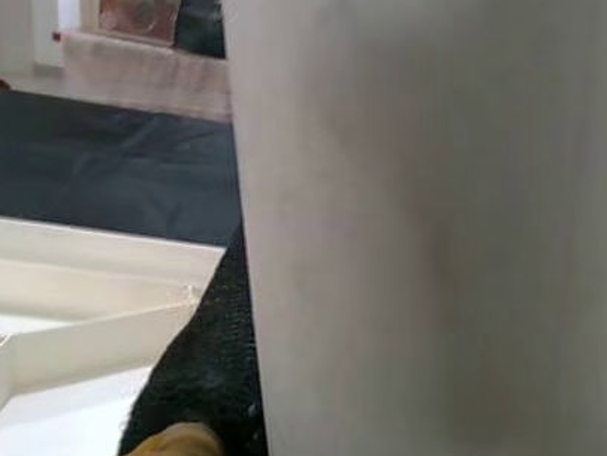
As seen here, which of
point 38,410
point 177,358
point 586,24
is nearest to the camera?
point 586,24

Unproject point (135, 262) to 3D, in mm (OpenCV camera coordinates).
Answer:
(-107, 22, 400)

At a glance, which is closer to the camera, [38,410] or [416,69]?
[416,69]

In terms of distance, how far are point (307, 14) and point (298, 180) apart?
0.59 inches

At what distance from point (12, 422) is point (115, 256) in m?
0.123

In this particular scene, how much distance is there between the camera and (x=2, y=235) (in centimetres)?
39.9

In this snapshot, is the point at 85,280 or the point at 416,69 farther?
the point at 85,280

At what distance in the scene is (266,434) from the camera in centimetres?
6.5

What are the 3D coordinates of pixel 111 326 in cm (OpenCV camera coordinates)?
(-10.3, 5.3, 34.0)

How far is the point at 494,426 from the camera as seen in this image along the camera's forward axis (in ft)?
0.196

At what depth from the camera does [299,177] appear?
0.058 metres

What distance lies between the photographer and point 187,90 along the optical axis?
1.260 m

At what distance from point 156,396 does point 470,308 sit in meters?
0.034

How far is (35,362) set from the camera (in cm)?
32.2

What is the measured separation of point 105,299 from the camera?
1.255 ft

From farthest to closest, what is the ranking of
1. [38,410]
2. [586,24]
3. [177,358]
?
[38,410], [177,358], [586,24]

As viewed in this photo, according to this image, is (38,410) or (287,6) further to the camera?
(38,410)

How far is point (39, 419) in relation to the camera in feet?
1.001

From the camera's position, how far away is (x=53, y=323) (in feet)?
1.238

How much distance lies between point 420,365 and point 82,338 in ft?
1.000

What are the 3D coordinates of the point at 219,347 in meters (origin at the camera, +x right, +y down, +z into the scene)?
(-0.009, 0.013, 0.067)

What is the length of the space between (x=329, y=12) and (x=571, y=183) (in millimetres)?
25
